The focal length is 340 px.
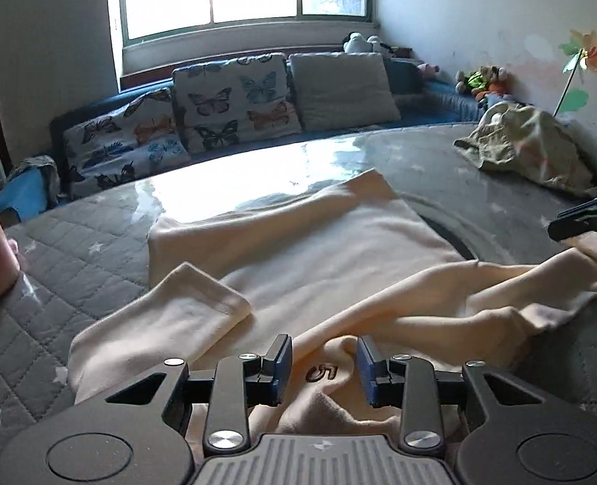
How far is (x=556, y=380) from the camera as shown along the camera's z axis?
0.18 metres

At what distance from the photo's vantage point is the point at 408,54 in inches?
88.22

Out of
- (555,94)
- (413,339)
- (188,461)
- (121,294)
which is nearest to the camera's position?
(188,461)

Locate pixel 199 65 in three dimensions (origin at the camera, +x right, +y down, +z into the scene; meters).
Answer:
(-0.514, -0.898, 1.501)

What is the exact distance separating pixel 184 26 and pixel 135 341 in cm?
260.3

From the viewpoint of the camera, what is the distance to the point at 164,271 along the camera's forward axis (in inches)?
11.71

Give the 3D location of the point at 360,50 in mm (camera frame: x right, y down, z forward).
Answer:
(370, -1227, 1881)

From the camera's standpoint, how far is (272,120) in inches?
65.93

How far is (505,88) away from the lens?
156.3 cm

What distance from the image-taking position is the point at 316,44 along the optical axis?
7.759 ft

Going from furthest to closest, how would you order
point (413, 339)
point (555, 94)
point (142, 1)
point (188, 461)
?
point (142, 1), point (555, 94), point (413, 339), point (188, 461)

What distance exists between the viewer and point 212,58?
1943mm

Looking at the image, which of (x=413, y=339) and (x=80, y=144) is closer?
(x=413, y=339)

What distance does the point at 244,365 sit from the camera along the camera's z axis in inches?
3.91

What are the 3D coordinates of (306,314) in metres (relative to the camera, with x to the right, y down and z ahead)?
(0.006, 0.056, 0.259)

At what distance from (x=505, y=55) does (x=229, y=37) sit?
1.85 m

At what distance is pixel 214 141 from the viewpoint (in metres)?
1.60

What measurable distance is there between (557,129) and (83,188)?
5.328 feet

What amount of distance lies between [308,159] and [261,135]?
1222 mm

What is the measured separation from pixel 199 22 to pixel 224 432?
2.74 m

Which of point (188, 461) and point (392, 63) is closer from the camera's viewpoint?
point (188, 461)

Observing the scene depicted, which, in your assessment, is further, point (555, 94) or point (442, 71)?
point (442, 71)

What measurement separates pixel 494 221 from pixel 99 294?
447 mm
